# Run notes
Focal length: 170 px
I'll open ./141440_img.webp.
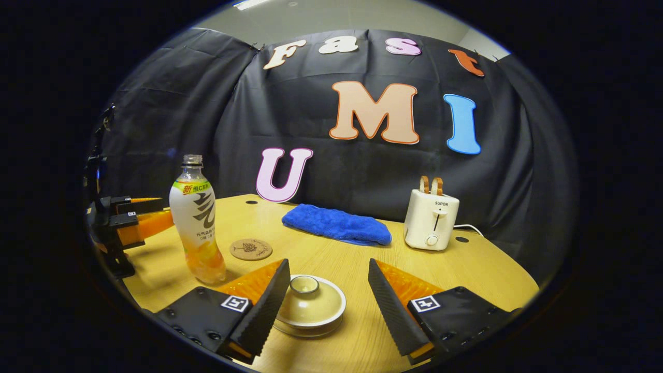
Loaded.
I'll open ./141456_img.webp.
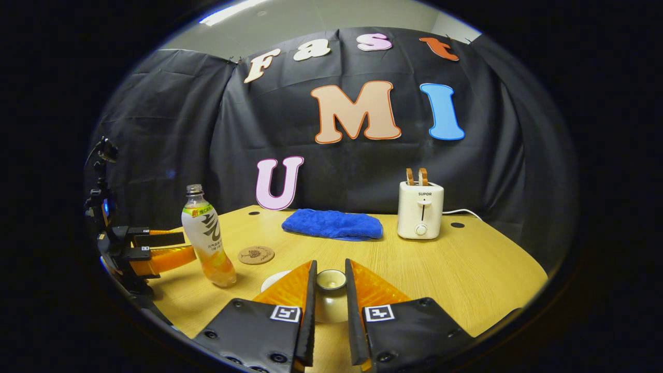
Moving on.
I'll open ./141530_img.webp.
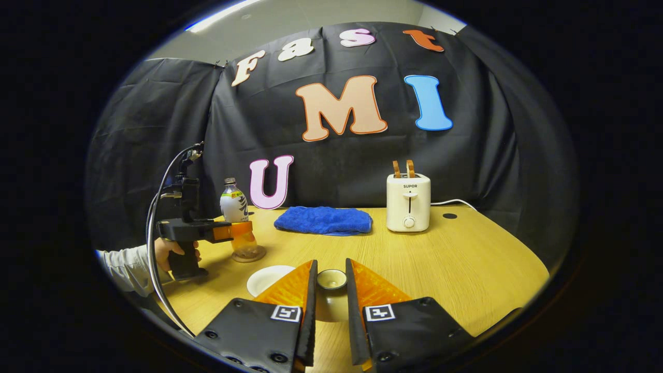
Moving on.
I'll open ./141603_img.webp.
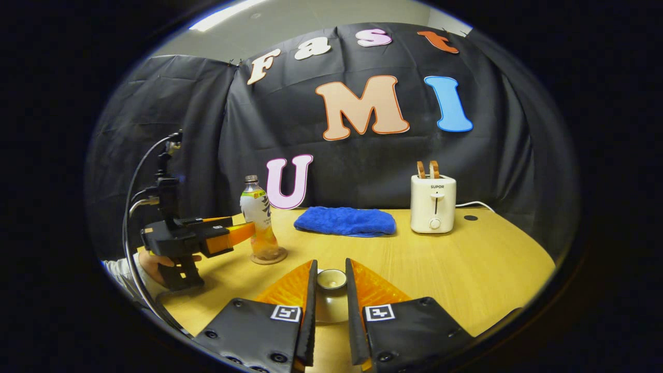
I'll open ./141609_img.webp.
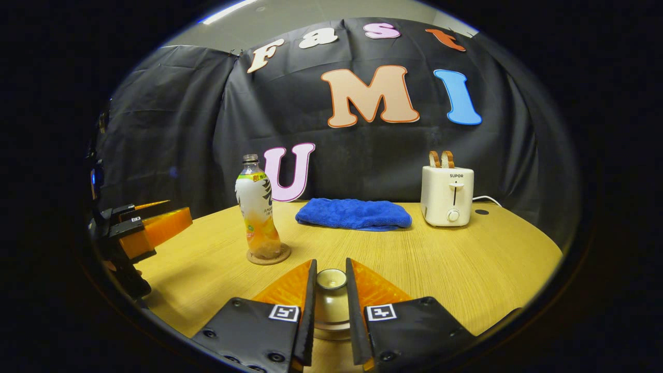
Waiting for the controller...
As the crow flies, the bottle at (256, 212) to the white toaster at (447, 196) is forty-one centimetres.
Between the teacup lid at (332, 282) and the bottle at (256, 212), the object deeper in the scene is the bottle.
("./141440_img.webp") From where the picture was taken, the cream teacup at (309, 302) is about eleven centimetres away.
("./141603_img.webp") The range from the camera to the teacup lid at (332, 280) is twelve centimetres.
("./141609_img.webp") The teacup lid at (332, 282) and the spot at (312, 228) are thirty-two centimetres apart.
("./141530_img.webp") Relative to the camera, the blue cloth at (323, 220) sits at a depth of fifty-three centimetres.
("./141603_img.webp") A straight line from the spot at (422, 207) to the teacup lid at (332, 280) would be thirty-six centimetres long.
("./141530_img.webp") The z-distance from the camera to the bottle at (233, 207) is thirty-one centimetres.
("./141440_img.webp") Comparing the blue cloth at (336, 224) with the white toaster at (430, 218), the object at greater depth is the blue cloth.
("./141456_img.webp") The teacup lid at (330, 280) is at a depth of twelve centimetres.
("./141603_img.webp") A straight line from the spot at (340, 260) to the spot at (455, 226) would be thirty-eight centimetres long.
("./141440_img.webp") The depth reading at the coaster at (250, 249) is thirty centimetres.
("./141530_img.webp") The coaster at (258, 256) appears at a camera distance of thirty-four centimetres.
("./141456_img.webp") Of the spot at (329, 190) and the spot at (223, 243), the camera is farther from the spot at (329, 190).
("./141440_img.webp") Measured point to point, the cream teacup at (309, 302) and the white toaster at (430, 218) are thirty-seven centimetres apart.
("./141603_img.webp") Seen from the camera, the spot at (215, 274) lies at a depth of twenty-four centimetres.
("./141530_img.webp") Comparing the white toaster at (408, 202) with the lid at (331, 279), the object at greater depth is the white toaster.
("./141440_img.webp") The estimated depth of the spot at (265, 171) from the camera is eighty-three centimetres.
